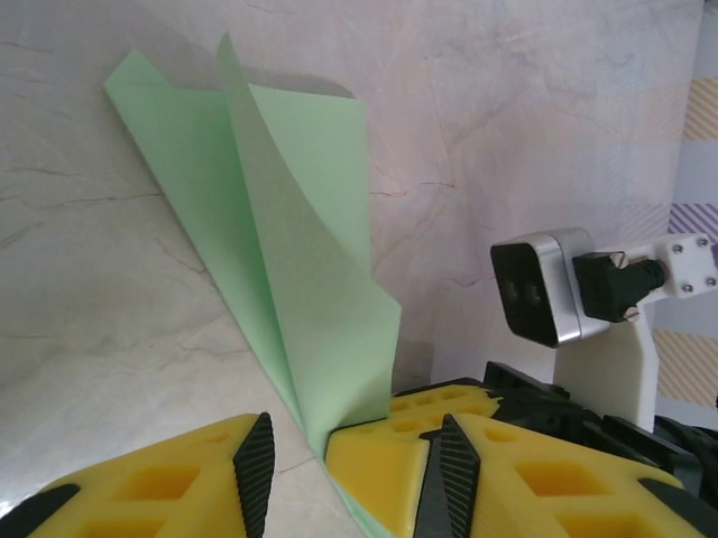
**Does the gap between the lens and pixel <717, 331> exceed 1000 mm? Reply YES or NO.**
NO.

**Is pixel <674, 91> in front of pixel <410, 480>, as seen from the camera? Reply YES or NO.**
NO.

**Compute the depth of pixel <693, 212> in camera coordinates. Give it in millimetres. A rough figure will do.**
582

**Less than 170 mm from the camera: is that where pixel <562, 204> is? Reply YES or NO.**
NO.

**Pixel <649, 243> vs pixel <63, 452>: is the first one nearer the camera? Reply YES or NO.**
NO.

